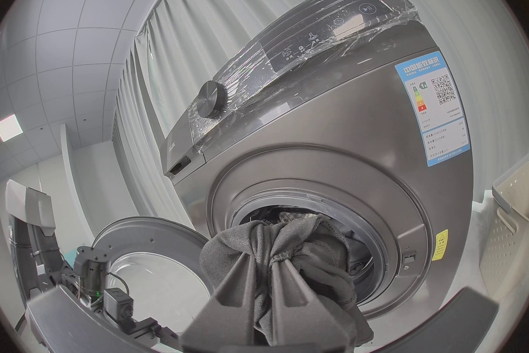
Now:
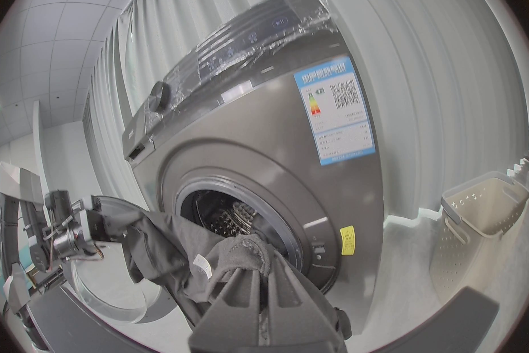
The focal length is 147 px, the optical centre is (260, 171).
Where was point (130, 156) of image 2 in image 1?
[171, 172]
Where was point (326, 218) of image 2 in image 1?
[423, 224]
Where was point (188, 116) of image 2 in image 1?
[256, 118]
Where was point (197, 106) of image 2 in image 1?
[270, 106]
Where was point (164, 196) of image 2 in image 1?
[215, 214]
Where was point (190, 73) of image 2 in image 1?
[255, 67]
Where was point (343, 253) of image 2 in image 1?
[433, 258]
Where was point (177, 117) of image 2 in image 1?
[238, 121]
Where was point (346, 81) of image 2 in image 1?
[442, 75]
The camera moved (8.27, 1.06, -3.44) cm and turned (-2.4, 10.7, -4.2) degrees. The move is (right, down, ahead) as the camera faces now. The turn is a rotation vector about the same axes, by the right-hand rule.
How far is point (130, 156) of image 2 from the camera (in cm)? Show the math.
Match in image 1: (171, 172)
Lens distortion: too large to triangulate
Depth by eye ≈ 35.0 cm
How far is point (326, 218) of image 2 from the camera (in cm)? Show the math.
Match in image 1: (423, 224)
Lens distortion: too large to triangulate
Depth by eye ≈ 18.9 cm
